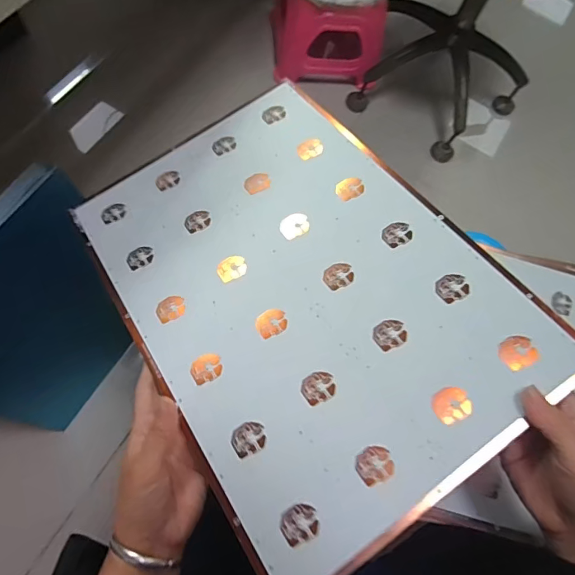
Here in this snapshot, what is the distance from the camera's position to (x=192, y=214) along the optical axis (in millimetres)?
447

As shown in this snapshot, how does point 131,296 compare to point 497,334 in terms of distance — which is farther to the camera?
point 131,296

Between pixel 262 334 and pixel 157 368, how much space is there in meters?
0.096

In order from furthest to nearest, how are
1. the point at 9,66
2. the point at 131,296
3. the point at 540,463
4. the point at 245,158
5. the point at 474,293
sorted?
the point at 9,66, the point at 245,158, the point at 131,296, the point at 474,293, the point at 540,463

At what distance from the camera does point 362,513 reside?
318 mm

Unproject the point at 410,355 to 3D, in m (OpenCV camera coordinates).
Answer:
(0.099, 0.054, 0.360)

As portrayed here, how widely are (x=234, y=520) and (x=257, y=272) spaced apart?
20.1 cm

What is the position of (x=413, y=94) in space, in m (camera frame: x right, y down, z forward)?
(0.319, -0.491, 1.101)

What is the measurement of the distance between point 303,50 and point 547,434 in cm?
101.1

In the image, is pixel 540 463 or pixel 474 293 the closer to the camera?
pixel 540 463

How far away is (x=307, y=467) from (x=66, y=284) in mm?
486

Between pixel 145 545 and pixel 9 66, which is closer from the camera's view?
pixel 145 545

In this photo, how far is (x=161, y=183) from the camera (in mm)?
469

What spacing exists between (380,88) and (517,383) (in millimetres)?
957

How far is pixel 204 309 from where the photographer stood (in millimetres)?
402

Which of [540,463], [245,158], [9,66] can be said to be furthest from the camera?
[9,66]

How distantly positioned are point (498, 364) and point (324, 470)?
155 mm

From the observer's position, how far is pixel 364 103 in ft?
3.665

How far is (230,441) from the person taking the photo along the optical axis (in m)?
0.350

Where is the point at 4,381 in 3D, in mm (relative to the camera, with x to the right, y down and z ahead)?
(-430, 141, 669)

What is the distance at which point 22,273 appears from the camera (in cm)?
57.7

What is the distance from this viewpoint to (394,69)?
3.523 feet

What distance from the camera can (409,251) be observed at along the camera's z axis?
39.5 cm
